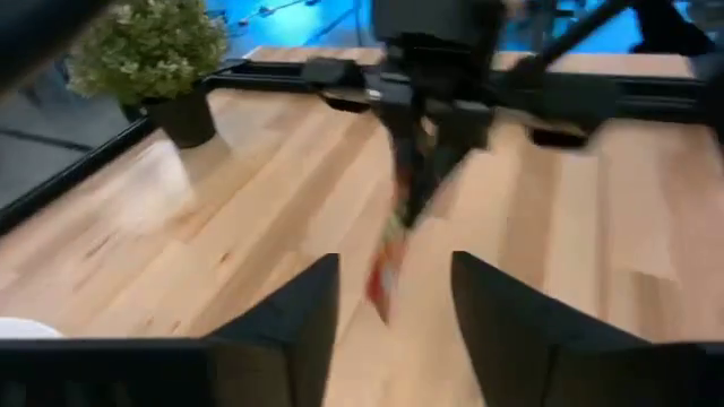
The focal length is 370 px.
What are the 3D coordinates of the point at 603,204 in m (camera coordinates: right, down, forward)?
(0.222, -0.003, 0.338)

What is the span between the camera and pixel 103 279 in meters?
0.355

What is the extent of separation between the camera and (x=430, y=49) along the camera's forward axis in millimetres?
215

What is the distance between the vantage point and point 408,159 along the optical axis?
0.741ft

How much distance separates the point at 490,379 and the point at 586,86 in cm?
16.8

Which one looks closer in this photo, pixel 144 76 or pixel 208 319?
pixel 208 319

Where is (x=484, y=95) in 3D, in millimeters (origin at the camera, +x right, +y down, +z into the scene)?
(70, -65, 214)

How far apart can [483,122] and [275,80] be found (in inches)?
19.22

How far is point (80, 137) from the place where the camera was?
2449mm

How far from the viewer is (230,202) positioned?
0.418 m

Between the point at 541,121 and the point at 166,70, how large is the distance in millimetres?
395

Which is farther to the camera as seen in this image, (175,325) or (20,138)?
(20,138)

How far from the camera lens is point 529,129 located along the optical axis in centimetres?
23.7

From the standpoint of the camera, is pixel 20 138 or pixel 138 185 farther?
pixel 20 138

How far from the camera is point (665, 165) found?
0.362m

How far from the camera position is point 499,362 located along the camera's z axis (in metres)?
0.077

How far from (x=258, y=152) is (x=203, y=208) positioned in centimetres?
11.2
